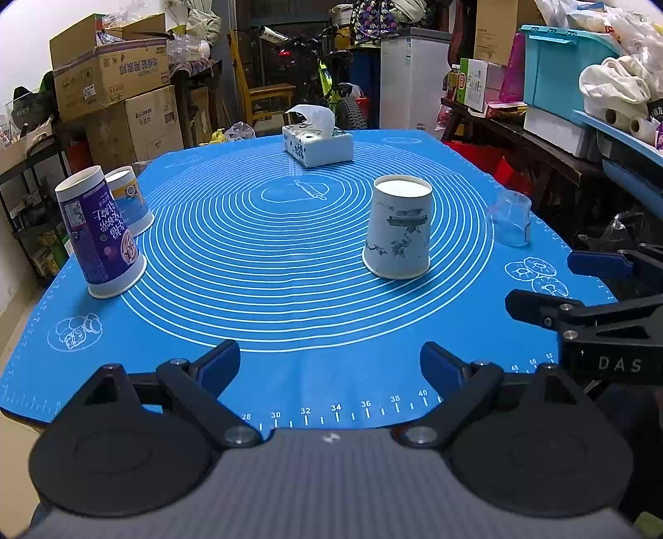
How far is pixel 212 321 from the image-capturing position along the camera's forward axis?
0.251 metres

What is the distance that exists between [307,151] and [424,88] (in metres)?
1.308

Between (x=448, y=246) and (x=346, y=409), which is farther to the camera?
(x=448, y=246)

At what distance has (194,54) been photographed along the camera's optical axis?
1229mm

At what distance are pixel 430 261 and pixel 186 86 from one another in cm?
152.1

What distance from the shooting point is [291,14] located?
2.351 meters

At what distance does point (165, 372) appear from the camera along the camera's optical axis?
82mm

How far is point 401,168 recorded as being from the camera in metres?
0.513

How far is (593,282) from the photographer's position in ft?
0.882

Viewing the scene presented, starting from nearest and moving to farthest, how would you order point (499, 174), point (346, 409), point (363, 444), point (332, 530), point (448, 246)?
point (332, 530) < point (363, 444) < point (346, 409) < point (448, 246) < point (499, 174)

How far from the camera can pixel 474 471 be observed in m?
0.044

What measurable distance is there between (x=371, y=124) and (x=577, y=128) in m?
1.870

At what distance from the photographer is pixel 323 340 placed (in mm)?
235

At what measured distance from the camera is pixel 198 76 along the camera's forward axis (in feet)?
4.522

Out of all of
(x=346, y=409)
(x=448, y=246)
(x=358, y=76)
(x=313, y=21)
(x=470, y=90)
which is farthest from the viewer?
(x=313, y=21)

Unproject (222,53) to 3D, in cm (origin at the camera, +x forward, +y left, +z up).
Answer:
(172.6, 79.1, 156.4)

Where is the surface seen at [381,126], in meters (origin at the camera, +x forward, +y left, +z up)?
(2.081, -0.357, 1.060)

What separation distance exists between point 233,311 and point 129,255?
14.1 centimetres

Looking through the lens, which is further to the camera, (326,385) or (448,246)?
(448,246)

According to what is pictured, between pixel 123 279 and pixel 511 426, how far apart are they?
343 millimetres

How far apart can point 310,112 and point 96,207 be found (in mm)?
402

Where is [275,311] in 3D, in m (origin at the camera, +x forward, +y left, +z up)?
(0.259, 0.048, -0.035)

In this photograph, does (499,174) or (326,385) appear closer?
(326,385)
